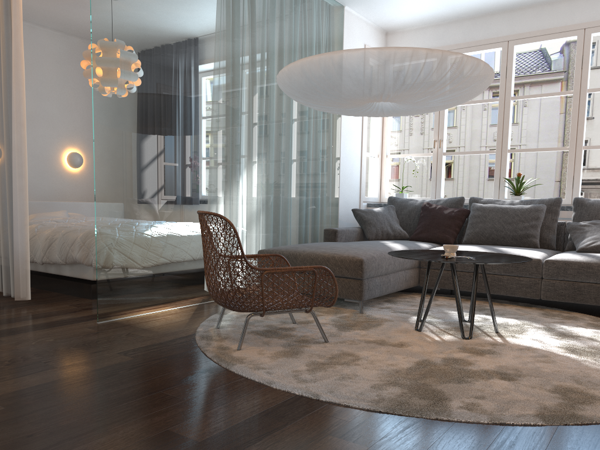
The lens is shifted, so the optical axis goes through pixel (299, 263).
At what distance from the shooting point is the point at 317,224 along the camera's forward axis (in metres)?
5.18

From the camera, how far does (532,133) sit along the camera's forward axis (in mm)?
55694

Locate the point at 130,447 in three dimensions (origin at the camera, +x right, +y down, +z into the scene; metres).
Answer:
(-0.52, 0.57, 1.60)

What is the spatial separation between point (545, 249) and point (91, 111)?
558 cm

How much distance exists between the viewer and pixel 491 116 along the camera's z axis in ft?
192

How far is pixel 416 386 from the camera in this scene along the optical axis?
2.19 meters

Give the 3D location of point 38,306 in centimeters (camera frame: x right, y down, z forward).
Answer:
(-188, 31, 372)

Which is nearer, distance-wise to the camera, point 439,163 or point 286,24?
point 286,24

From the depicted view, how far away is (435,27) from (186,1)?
3.19 metres

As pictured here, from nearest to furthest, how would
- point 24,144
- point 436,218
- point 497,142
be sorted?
point 24,144 → point 436,218 → point 497,142

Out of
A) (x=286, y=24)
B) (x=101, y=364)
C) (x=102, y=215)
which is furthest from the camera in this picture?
(x=286, y=24)

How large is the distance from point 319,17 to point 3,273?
355 cm

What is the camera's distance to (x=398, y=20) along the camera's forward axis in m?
5.63

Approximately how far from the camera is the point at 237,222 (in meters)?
4.21

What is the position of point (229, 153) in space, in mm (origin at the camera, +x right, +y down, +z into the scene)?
(-552, -868, 4083)

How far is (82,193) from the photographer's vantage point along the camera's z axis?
6649mm

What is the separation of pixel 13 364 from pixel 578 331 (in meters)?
3.17

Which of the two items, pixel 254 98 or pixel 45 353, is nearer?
pixel 45 353

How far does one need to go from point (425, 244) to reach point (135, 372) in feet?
10.5

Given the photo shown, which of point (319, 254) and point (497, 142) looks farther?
point (497, 142)

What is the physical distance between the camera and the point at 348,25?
5.36 m

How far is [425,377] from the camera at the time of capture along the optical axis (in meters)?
2.31

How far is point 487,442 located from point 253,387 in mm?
936
